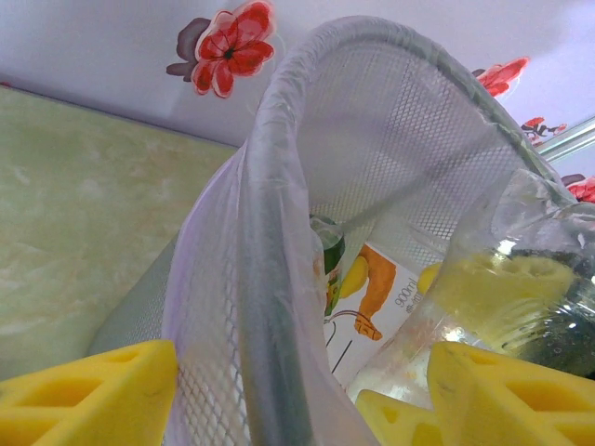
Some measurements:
Where along the depth axis is point (115, 276), counting from the camera?
A. 30.8 centimetres B. 51.8 centimetres
A. 30.8 centimetres
Give me the range from the camera to point (407, 111).
A. 77.8 centimetres B. 38.8 centimetres C. 156.0 centimetres D. 19.3 centimetres
D. 19.3 centimetres
Determine whether point (570, 187) is positioned at a distance of less than 130 centimetres from the camera.
A. Yes B. No
A. Yes
I'd like to know which is nearer the camera: point (15, 391) or point (266, 161).
A. point (15, 391) B. point (266, 161)
A. point (15, 391)
depth of point (8, 264)
A. 14.3 centimetres B. 26.5 centimetres
B. 26.5 centimetres
what depth is point (301, 363) at
A. 4.7 centimetres B. 7.6 centimetres
B. 7.6 centimetres
Estimate, in the real 3D scene, the distance from point (570, 187) to point (407, 111).
A. 107.6 centimetres B. 61.9 centimetres
B. 61.9 centimetres
